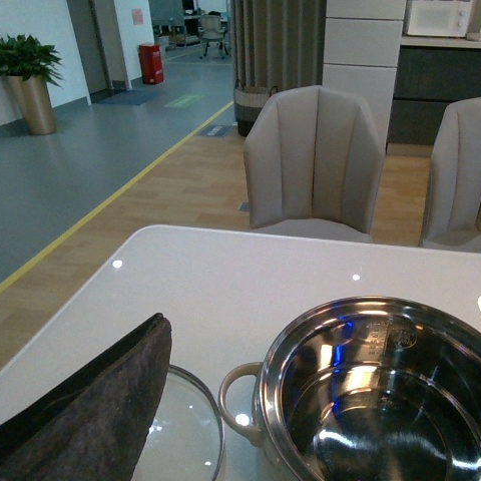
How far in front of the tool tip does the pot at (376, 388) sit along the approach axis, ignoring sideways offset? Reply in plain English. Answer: Ignoring sideways offset, the pot at (376, 388) is ahead of the fingertips along the tool axis by 224 mm.
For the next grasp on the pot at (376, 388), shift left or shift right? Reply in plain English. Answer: Horizontally, the pot at (376, 388) is offset from the gripper to the right.
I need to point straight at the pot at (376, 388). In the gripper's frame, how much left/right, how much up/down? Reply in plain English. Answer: To center the pot at (376, 388) on the tool axis, the gripper moves 80 mm right and 286 mm down.
